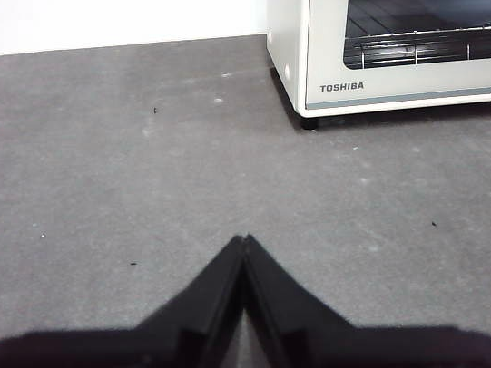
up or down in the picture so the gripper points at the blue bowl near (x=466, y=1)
The answer is up.
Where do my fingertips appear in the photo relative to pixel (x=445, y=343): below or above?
The fingertips appear above pixel (x=445, y=343) in the photo.
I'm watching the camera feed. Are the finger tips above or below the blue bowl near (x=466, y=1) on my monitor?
In the picture, the finger tips are below the blue bowl near (x=466, y=1).
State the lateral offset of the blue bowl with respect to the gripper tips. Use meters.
Just about 0.193 m right.
